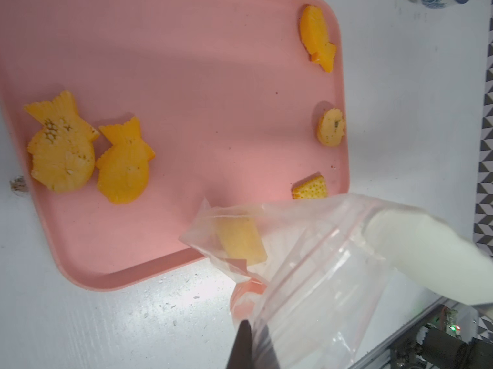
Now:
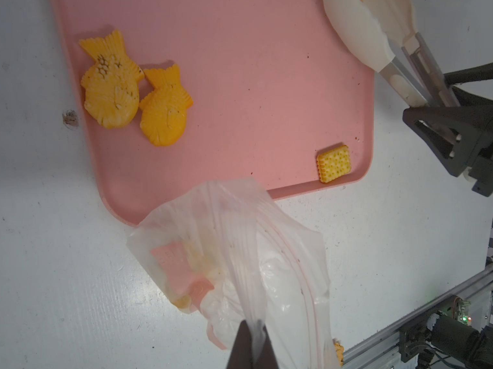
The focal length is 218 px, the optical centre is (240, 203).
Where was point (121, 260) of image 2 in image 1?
[86, 325]
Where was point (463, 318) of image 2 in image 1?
[452, 327]
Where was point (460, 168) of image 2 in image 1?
moved
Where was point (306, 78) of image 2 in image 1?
[275, 114]
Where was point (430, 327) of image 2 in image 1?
[420, 341]
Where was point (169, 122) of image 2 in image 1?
[129, 180]
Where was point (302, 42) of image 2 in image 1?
[269, 79]
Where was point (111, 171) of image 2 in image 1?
[69, 235]
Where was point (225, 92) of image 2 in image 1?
[191, 138]
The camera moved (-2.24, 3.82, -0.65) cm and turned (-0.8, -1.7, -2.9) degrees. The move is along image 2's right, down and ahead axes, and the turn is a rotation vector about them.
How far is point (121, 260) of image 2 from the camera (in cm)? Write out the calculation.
Match in image 1: (86, 325)
Lens distortion: small, but non-square pixels can throw off triangulation
Estimated depth ≈ 19.1 cm
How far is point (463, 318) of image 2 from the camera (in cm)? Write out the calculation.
Match in image 1: (452, 327)
Lens distortion: small, but non-square pixels can throw off triangulation
Estimated depth ≈ 45.6 cm
